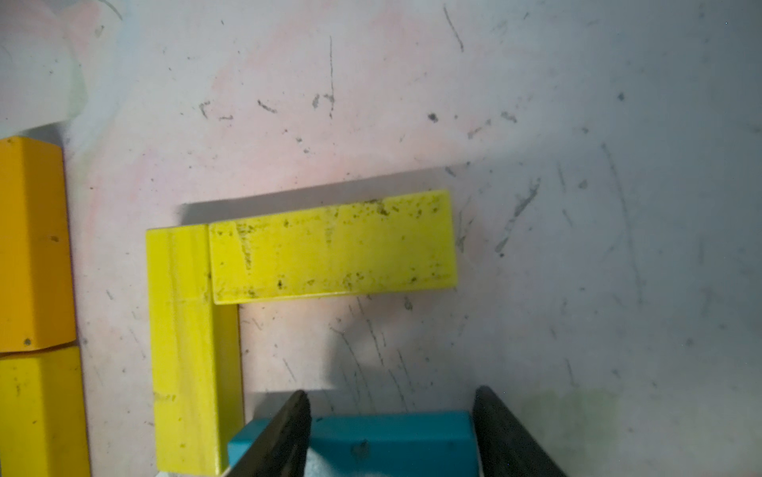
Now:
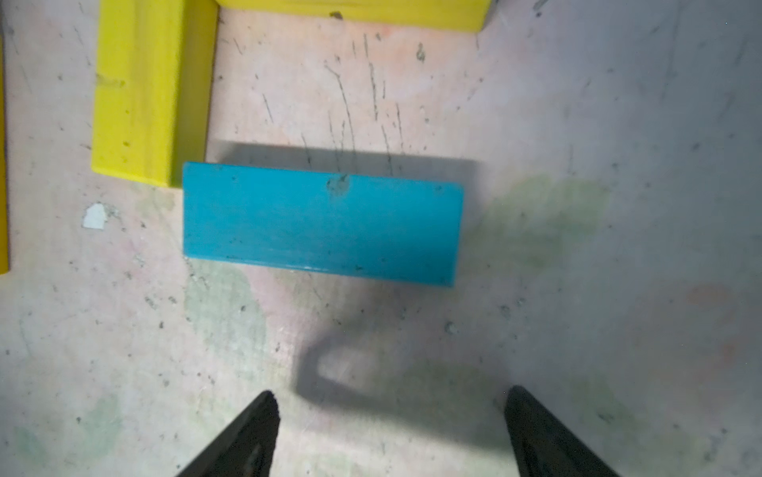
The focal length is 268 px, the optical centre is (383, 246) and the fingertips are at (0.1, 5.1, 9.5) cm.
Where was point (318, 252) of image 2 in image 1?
out of view
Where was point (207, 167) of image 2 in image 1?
[247, 444]
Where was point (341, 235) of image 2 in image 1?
out of view
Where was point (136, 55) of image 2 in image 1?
[182, 374]
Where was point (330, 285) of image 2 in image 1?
out of view
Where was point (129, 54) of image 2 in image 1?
[176, 373]
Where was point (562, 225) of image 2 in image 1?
[582, 435]
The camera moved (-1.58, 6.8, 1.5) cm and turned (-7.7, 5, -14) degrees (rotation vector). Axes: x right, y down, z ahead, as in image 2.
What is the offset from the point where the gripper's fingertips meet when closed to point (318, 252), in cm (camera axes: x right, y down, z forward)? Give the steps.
Match in image 1: out of view, so can't triangulate
Depth by eye ≈ 8.4 cm
Right of the camera = (x - centre x) · depth / focal length = (318 - 383) · 8.4 / 268 = -2.0 cm
Down from the camera = (y - centre y) · depth / focal length = (252 - 246) · 8.4 / 268 = 0.2 cm
Offset = (right, down, depth) - fingertips = (-2.0, 0.2, 8.4) - (0.1, 5.1, 9.5) = (-2.1, -4.9, -1.1) cm
Between the fingers? no
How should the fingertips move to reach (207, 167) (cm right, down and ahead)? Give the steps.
Match in image 1: (247, 444)
Lens distortion: small, but non-square pixels can throw off triangulation
Depth by eye ≈ 8.6 cm
Right of the camera = (x - centre x) · depth / focal length = (207 - 383) · 8.6 / 268 = -5.6 cm
Down from the camera = (y - centre y) · depth / focal length = (167 - 246) · 8.6 / 268 = -2.5 cm
Offset = (right, down, depth) - fingertips = (-5.6, -2.5, 8.6) - (0.1, 5.1, 9.5) = (-5.7, -7.6, -0.9) cm
Between the fingers? no
